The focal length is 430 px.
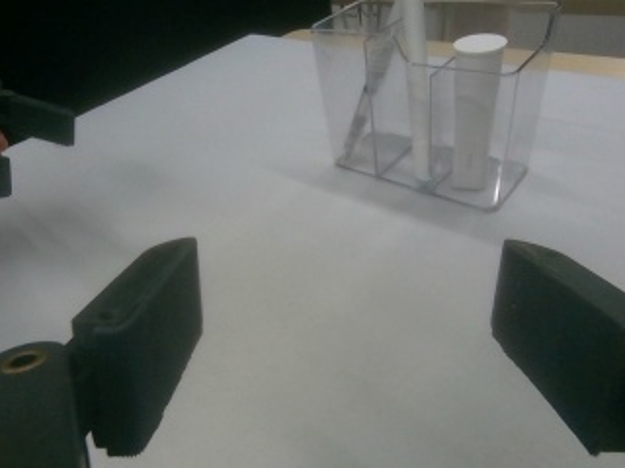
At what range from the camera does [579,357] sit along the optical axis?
2.86 inches

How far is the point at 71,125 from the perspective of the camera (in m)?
0.285

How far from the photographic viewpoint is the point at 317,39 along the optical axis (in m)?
0.264

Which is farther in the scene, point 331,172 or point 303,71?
point 303,71

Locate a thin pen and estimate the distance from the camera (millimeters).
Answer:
[360,104], 274 millimeters

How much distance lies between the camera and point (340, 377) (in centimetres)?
19.5

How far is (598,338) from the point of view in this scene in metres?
0.068

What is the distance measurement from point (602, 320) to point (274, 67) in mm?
502

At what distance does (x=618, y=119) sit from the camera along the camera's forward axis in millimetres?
313

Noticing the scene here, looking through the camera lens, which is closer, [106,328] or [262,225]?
[106,328]

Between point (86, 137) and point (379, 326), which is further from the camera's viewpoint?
point (86, 137)

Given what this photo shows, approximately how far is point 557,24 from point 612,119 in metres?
0.138

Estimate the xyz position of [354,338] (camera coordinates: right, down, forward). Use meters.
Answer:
(0.021, 0.052, 0.210)

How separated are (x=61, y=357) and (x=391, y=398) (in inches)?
5.97

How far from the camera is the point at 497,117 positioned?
8.62 inches

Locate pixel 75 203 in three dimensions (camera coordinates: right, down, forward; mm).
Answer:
(-197, -25, 348)

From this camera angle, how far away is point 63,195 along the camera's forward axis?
0.360 meters

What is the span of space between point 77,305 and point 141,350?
22.6cm
